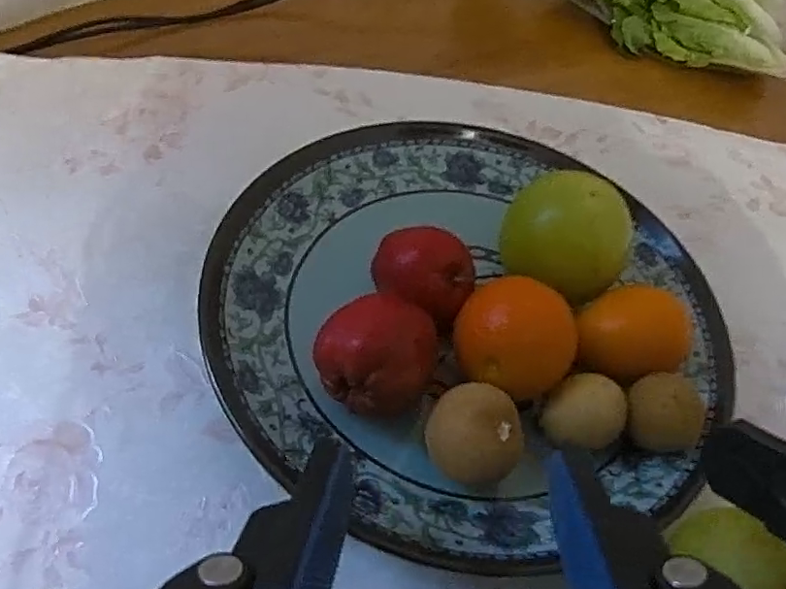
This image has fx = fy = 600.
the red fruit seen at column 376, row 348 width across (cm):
3.1
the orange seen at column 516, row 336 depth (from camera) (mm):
157
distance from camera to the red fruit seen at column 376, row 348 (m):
0.147
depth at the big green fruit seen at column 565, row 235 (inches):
7.1
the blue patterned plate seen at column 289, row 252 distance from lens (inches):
7.6
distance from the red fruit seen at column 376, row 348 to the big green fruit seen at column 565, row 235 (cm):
7.1
